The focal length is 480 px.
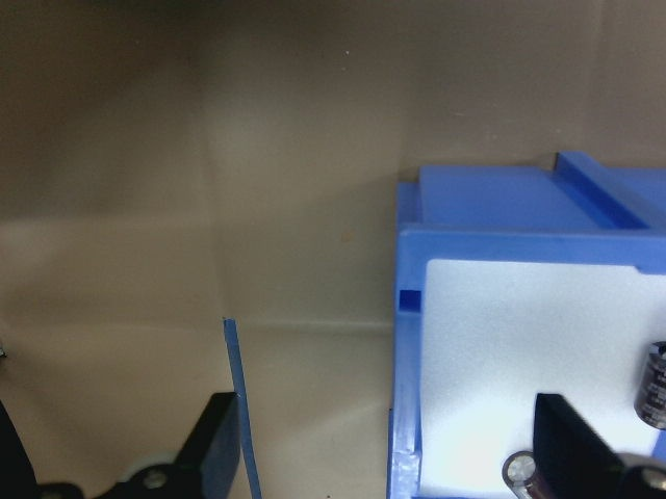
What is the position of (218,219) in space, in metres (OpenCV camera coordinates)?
(-0.083, -0.021, 0.333)

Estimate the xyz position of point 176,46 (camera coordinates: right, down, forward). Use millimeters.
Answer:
(-97, -123, 289)

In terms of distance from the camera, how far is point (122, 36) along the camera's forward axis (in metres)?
0.291

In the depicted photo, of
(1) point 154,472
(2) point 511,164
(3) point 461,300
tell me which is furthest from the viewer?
(3) point 461,300

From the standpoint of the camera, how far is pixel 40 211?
34.8 cm

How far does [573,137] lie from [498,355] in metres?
0.151

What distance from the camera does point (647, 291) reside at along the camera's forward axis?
0.303 metres

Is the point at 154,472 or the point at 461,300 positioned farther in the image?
the point at 461,300

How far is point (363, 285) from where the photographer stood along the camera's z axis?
341 millimetres

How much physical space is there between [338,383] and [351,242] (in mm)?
122

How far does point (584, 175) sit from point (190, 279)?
0.267m

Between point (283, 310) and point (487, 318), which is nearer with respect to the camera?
point (487, 318)

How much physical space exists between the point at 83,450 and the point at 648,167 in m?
0.511

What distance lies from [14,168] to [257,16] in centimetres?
20.5

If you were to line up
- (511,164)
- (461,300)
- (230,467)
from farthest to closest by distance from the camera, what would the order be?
1. (461,300)
2. (511,164)
3. (230,467)

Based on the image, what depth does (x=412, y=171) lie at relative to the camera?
0.997ft

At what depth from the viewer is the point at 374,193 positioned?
31.3cm

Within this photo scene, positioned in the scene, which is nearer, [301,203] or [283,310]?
[301,203]

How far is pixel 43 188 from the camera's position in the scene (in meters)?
0.340

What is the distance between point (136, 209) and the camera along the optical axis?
33.8 cm

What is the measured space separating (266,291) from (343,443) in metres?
0.154

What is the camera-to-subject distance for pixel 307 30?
277 mm

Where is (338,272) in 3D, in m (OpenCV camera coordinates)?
(0.001, 0.016, 0.339)
